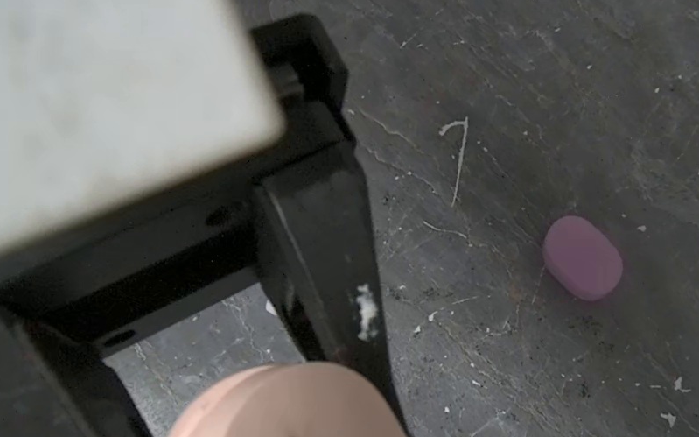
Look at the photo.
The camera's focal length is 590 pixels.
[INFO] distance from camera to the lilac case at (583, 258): 0.376 metres.
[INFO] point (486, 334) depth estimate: 0.390 metres.
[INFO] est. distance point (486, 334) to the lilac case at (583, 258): 0.083 metres.
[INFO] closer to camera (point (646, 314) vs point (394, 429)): Point (394, 429).
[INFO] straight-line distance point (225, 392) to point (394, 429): 0.031 metres.
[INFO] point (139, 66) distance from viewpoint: 0.054 metres.
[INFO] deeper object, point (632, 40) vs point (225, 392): Point (632, 40).
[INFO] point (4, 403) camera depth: 0.114 metres.
